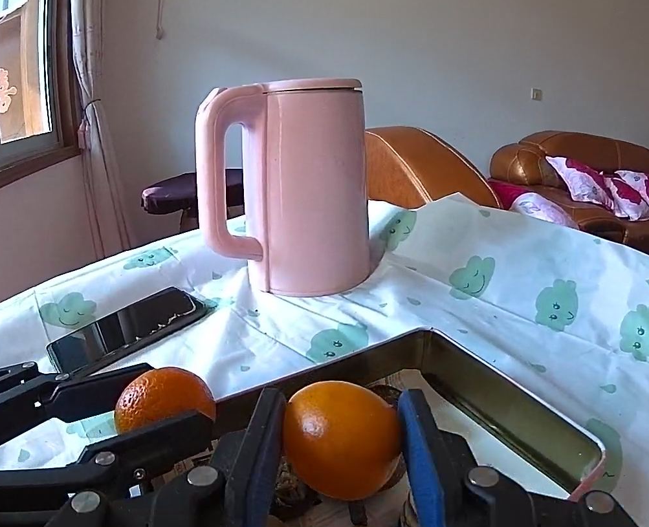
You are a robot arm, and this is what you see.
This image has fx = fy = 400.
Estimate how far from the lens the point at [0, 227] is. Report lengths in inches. ~42.7 inches.
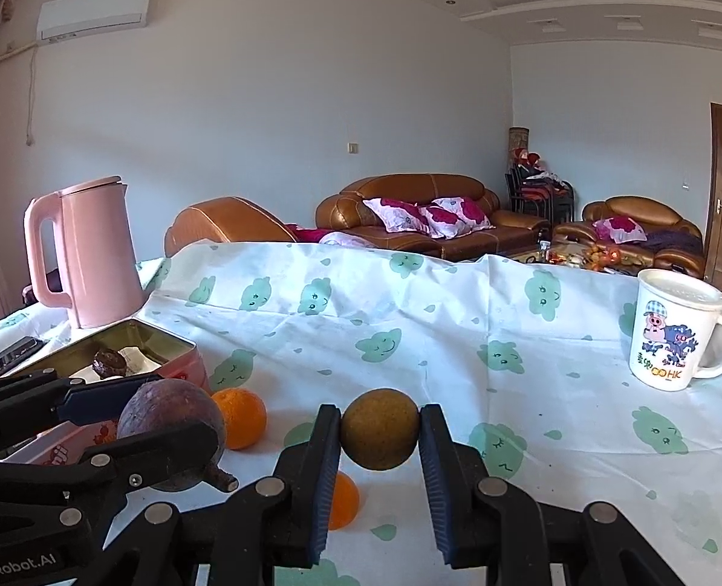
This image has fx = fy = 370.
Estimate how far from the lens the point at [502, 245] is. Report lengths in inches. ~113.9 inches.
